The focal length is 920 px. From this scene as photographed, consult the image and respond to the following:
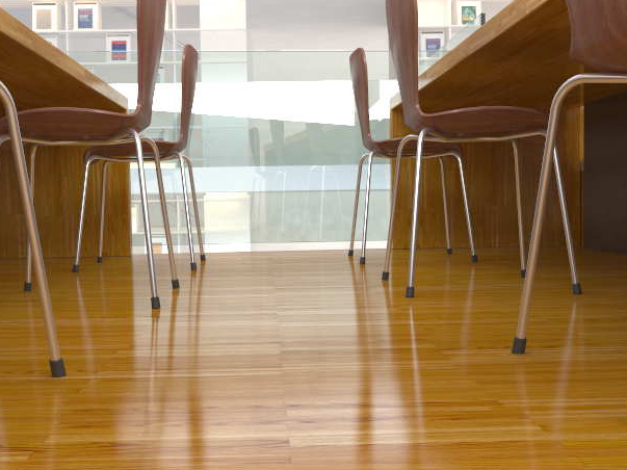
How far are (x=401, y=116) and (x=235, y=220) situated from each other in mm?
784

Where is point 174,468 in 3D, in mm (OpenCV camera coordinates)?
(-113, 190, 743)

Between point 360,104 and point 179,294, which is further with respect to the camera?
point 360,104

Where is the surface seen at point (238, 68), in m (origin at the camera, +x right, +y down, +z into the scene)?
(-0.30, -0.66, 3.67)

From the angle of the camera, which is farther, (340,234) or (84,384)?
(340,234)

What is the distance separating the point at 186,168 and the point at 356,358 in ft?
8.25

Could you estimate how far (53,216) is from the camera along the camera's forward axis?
3.49 m

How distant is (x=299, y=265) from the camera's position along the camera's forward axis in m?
2.92

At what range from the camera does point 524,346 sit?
4.13ft

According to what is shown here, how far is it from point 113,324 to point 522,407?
862 mm

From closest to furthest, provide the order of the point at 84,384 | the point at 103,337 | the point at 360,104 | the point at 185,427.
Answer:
the point at 185,427 < the point at 84,384 < the point at 103,337 < the point at 360,104

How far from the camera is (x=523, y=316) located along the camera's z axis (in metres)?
1.25

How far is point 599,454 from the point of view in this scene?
77 centimetres

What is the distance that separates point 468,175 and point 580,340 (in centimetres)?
240

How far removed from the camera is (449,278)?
241 cm

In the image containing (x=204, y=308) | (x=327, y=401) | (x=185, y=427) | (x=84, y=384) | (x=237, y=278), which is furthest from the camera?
(x=237, y=278)

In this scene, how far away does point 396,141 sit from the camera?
2.96 metres

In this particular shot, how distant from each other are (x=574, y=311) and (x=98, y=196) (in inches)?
87.9

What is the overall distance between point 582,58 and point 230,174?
2.62m

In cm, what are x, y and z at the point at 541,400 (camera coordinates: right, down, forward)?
(24, 17, 98)

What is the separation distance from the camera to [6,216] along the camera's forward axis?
3480 millimetres

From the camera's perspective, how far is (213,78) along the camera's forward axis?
12.0ft
